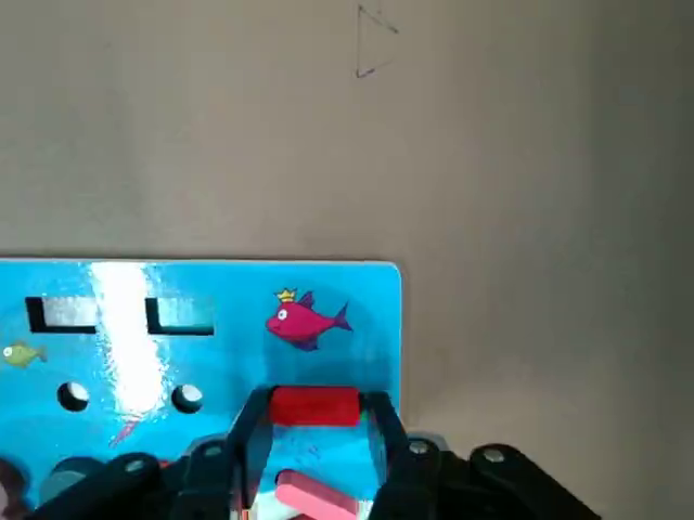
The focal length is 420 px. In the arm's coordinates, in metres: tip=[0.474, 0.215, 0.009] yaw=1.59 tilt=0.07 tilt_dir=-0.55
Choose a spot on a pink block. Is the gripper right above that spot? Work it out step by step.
Pink block: at (299, 492)
Where the gripper would land: (325, 408)
Gap right in the picture ≈ -0.011 m
Gap up in the picture ≈ -0.036 m
Picture right, in the arm's axes = (cos(yaw), sin(yaw)) = (cos(1.59), sin(1.59)) = (-0.019, 1.000)
Picture up, in the arm's axes = (-sin(yaw), cos(yaw)) = (-1.000, -0.019)
Move = gap right × picture right + gap up × picture up = -0.011 × (-0.019, 1.000) + (-0.036) × (-1.000, -0.019) = (0.036, -0.010) m
Goal = tip + move = (0.474, 0.215) + (0.036, -0.010) = (0.510, 0.205) m
Length of the move = √(0.036² + (-0.010)²) = 0.037 m
Lined up (within 0.02 m)? 0.037 ≥ 0.02, so no
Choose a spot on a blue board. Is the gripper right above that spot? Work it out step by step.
Blue board: at (177, 324)
Where the gripper would land: (325, 408)
Gap right in the picture ≈ -0.055 m
Gap up in the picture ≈ 0.030 m
Picture right, in the arm's axes = (cos(yaw), sin(yaw)) = (cos(1.59), sin(1.59)) = (-0.019, 1.000)
Picture up, in the arm's axes = (-sin(yaw), cos(yaw)) = (-1.000, -0.019)
Move = gap right × picture right + gap up × picture up = -0.055 × (-0.019, 1.000) + 0.030 × (-1.000, -0.019) = (-0.029, -0.056) m
Goal = tip + move = (0.474, 0.215) + (-0.029, -0.056) = (0.445, 0.159) m
Length of the move = √((-0.029)² + (-0.056)²) = 0.063 m
Lined up (within 0.02 m)? 0.063 ≥ 0.02, so no
